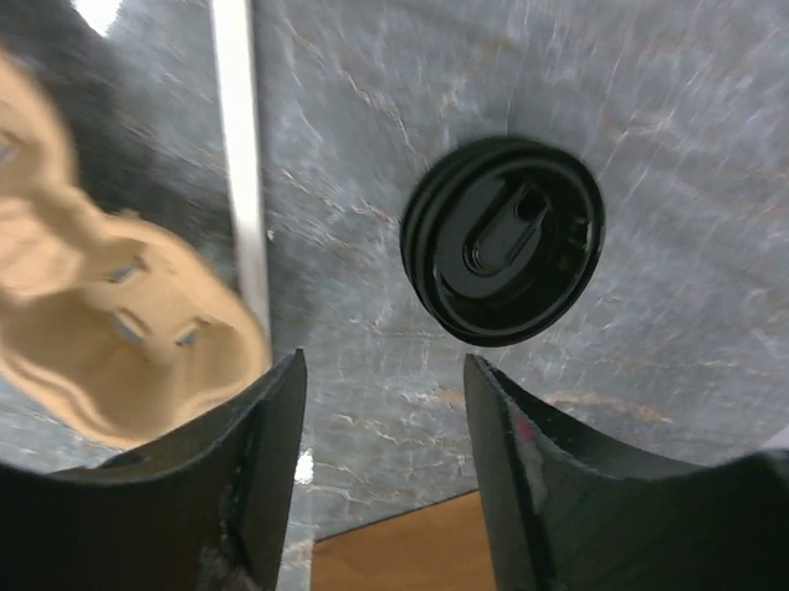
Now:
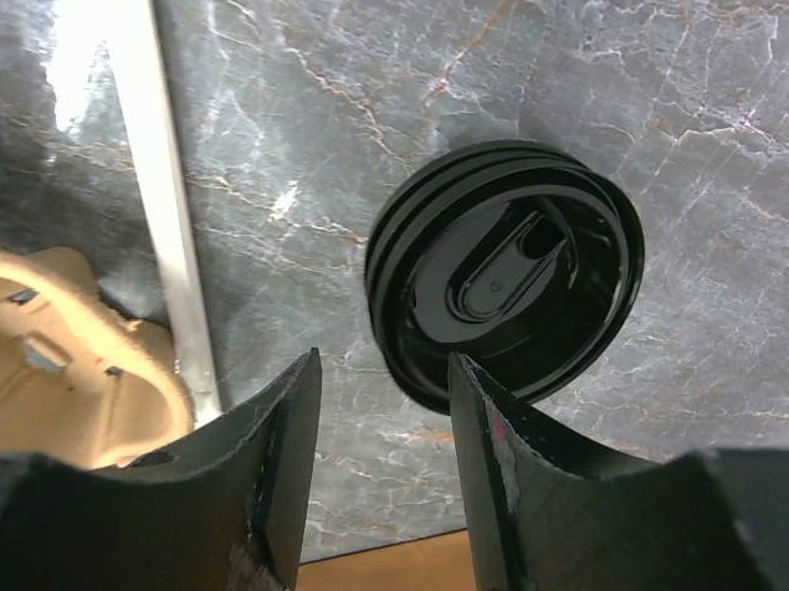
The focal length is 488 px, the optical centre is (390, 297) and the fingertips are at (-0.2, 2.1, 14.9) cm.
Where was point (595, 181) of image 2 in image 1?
[566, 160]
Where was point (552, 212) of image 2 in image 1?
[537, 185]
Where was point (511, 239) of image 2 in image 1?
[508, 205]
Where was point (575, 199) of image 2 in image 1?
[553, 171]
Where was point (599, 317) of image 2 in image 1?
[576, 264]
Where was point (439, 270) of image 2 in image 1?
[455, 234]
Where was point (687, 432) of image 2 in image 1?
[654, 384]
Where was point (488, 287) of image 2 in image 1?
[494, 246]
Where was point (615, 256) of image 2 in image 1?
[584, 215]
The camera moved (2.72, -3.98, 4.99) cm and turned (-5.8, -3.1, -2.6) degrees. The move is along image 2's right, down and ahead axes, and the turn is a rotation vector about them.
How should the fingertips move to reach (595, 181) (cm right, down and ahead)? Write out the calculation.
Same point in image 1: (566, 160)
Lens distortion: small
Without the rotation = (566, 160) rotated by (5.8, 3.1, 2.6) degrees = (611, 111)
Disparity in y = 111 - 181 = -70 px
Pixels from centre = 111 - 297 = -186 px
Depth = (focal length × move down - pixels from centre × move ahead) / disparity = (488 × (-3.98) - (-186) × 4.99) / (-70) = (-1942.24 - (-928.14)) / (-70) = -1014.1 / (-70) = 14.5 cm
Right of the camera = (x - centre x) × depth / focal length = (595 - 390) × 14.5 / 488 = 6.1 cm
Down from the camera = (y - centre y) × depth / focal length = (181 - 297) × 14.5 / 488 = -3.4 cm
Offset = (right, down, depth) - fingertips = (6.1, -3.4, 14.5) - (-0.2, 2.1, 14.9) = (6.3, -5.5, -0.4) cm
Between the fingers? no
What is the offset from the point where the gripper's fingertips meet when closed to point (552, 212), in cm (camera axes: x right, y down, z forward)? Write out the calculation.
Same point in image 1: (537, 185)
Lens distortion: small
Without the rotation = (537, 185) rotated by (5.8, 3.1, 2.6) degrees = (577, 137)
Disparity in y = 137 - 212 = -75 px
Pixels from centre = 137 - 297 = -160 px
Depth = (focal length × move down - pixels from centre × move ahead) / disparity = (488 × (-3.98) - (-160) × 4.99) / (-75) = (-1942.24 - (-798.4)) / (-75) = -1143.84 / (-75) = 15.3 cm
Right of the camera = (x - centre x) × depth / focal length = (552 - 390) × 15.3 / 488 = 5.1 cm
Down from the camera = (y - centre y) × depth / focal length = (212 - 297) × 15.3 / 488 = -2.7 cm
Offset = (right, down, depth) - fingertips = (5.1, -2.7, 15.3) - (-0.2, 2.1, 14.9) = (5.3, -4.8, 0.4) cm
Between the fingers? no
